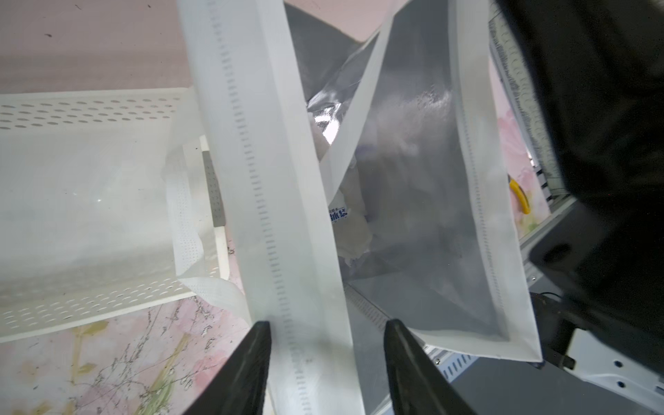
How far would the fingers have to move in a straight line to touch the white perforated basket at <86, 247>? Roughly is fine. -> approx. 15 in
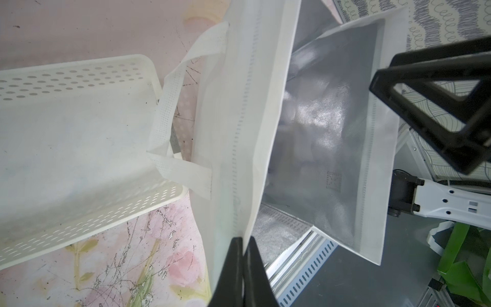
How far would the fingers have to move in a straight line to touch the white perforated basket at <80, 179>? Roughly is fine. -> approx. 13 in
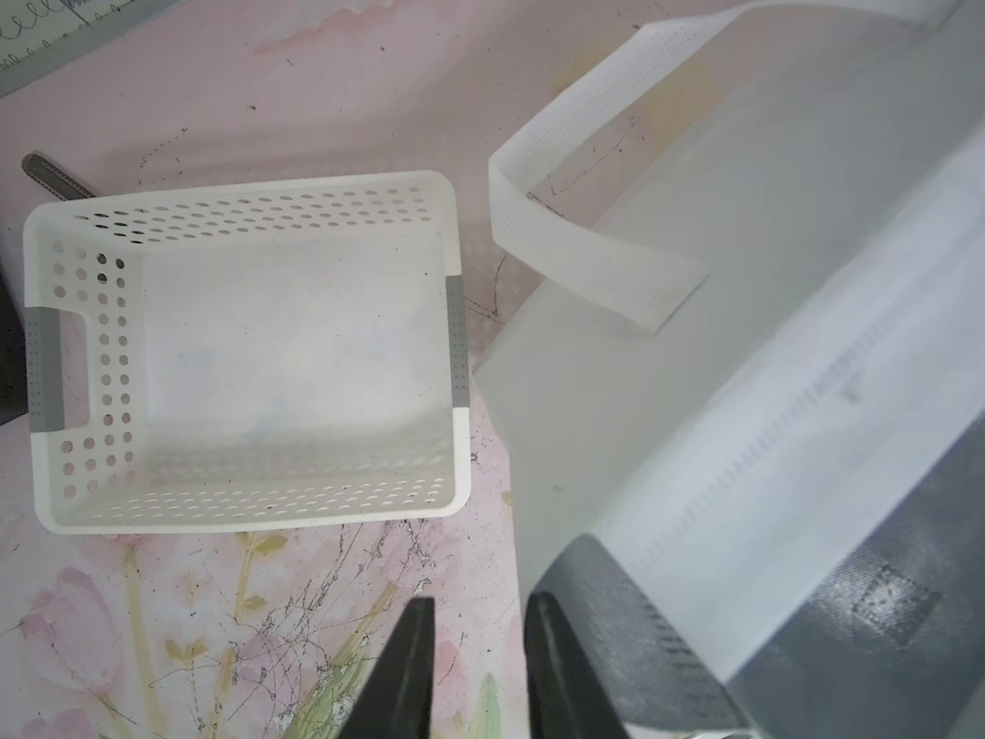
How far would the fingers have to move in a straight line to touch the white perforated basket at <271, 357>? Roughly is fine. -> approx. 13 in
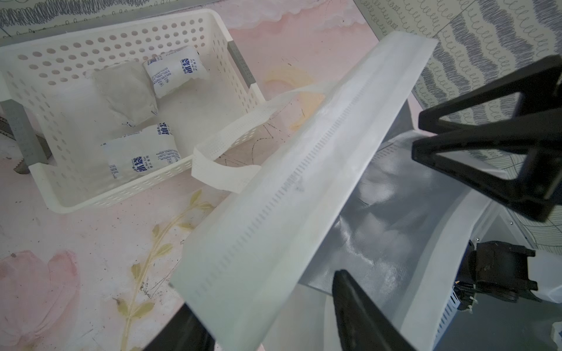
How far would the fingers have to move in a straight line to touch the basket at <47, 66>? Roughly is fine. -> approx. 16 in
